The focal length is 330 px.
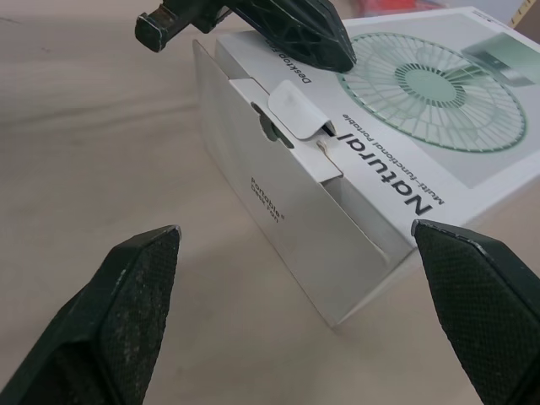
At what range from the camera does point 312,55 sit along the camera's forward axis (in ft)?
0.557

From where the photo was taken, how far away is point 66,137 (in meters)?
0.223

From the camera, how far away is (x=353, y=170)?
133mm

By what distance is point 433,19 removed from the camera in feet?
0.814

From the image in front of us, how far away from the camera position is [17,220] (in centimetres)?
18.0

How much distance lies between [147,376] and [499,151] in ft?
0.570

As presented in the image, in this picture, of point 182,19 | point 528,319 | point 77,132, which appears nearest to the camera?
point 528,319

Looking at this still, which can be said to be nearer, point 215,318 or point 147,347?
point 147,347

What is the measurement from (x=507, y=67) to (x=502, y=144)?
3.68 inches

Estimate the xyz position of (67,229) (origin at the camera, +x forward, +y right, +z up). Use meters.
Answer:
(0.182, -0.113, -0.015)

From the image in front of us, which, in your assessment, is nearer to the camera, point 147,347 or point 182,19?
point 147,347

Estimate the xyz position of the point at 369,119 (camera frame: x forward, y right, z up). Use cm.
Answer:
(15.6, 4.7, 4.0)

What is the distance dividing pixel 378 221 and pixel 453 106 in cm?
9.8

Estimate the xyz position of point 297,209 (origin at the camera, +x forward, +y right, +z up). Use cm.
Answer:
(15.7, 1.3, -0.3)

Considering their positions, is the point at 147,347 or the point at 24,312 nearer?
the point at 147,347

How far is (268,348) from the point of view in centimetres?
16.6

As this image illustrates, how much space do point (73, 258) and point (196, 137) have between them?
0.388 feet

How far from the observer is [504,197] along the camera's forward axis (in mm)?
139

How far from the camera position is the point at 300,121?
0.461 ft

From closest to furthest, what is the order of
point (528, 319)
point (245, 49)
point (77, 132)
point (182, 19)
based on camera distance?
point (528, 319) → point (182, 19) → point (245, 49) → point (77, 132)

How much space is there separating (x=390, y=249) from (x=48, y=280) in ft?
0.535

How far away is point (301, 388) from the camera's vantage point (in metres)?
0.158

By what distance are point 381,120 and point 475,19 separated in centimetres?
18.9
